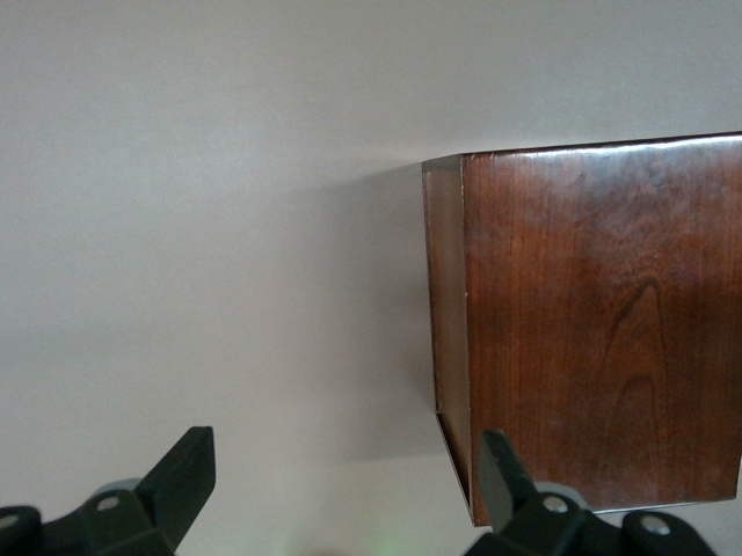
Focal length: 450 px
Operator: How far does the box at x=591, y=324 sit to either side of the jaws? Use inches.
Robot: Right: 7.8 inches
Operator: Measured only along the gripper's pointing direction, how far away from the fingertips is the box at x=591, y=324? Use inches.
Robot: 8.8 inches
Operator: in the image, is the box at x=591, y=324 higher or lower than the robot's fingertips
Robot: Higher
